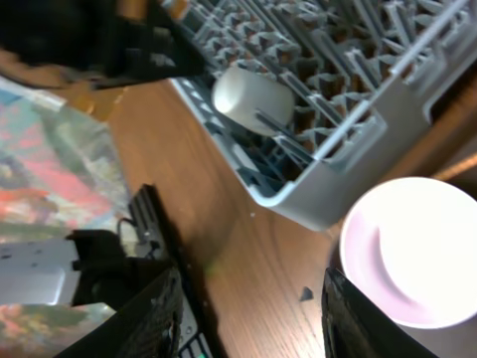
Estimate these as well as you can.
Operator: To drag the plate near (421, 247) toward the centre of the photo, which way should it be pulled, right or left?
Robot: Left.
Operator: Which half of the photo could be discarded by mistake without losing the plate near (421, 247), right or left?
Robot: Left.
